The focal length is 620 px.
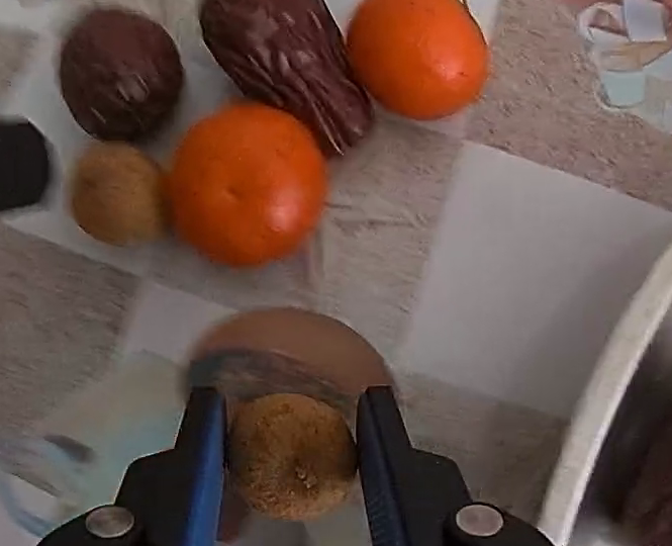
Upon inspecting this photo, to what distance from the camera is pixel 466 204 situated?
0.487 ft

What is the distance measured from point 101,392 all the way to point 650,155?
15.3 centimetres

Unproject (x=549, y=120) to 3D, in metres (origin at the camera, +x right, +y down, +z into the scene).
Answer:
(0.056, -0.039, 0.152)

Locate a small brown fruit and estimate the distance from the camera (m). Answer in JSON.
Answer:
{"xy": [114, 193], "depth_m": 0.129}

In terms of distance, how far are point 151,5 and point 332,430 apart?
130 millimetres

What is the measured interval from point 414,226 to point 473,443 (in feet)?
0.172

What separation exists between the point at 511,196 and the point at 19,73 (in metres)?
0.143

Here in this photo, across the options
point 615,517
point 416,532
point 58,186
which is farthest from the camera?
point 58,186

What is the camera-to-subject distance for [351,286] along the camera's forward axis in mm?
145

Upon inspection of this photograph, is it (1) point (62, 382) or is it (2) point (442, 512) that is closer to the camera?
(2) point (442, 512)

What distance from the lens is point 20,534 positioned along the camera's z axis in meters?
0.130

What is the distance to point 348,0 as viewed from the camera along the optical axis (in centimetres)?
16.1

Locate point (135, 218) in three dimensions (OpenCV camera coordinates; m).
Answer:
(-0.044, -0.012, 0.131)

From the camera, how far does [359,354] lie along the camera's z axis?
0.463 ft

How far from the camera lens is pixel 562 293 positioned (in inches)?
5.64

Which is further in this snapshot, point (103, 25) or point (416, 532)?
point (103, 25)

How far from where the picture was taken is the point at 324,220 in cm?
14.8

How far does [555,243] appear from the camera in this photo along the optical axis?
146 mm
